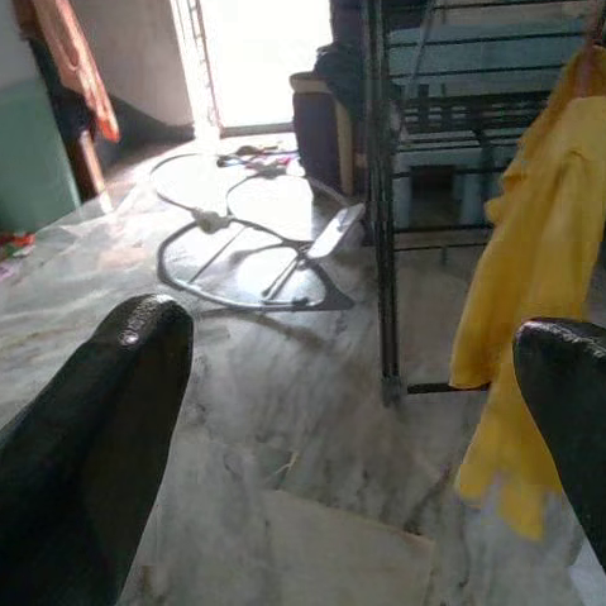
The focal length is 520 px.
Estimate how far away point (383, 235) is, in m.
1.002
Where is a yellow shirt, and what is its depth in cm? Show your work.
Location: (534, 271)
Opposite edges: (474, 278), (586, 296)
Size in the image = √((586 − 474)² + (296 − 278)²) = 113 px
Physical size ≈ 11.0 cm
Distance from the camera = focal length × physical size / size in the image = 520 × 11.0 / 113 = 50.6 cm
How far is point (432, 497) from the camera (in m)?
0.922
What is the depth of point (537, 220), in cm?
48.3
